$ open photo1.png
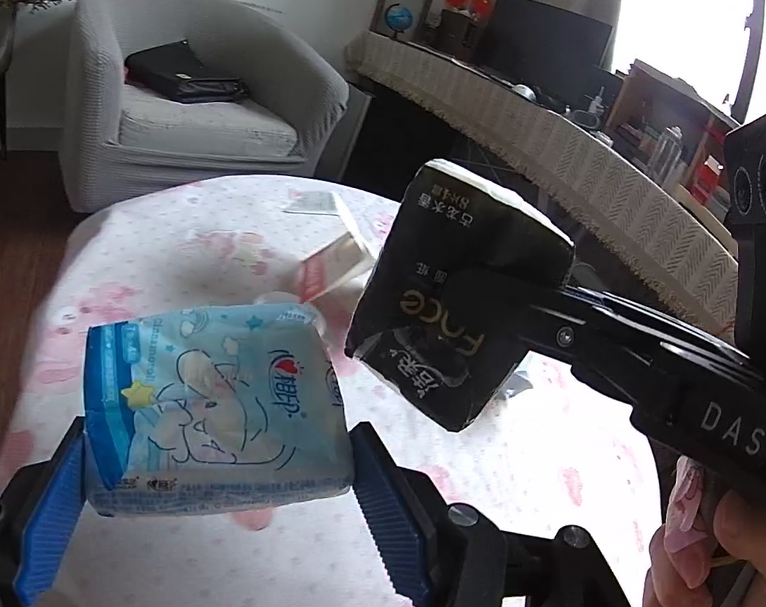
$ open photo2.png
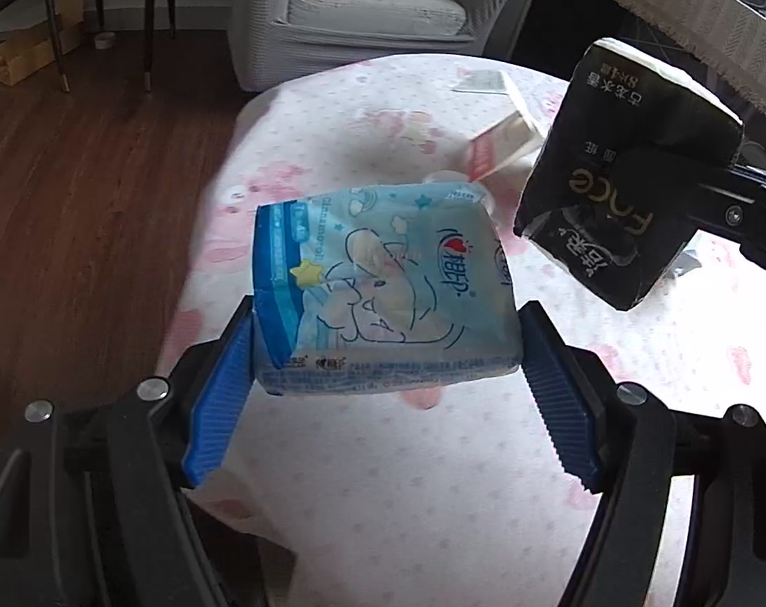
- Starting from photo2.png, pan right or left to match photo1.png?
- Right.
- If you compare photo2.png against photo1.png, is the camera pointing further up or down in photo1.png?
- Up.
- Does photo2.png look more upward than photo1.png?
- No.
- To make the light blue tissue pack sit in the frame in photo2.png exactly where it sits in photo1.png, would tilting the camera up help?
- Yes.
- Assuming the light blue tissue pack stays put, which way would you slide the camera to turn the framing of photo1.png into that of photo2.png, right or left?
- Left.
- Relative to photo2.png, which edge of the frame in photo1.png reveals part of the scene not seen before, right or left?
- Right.
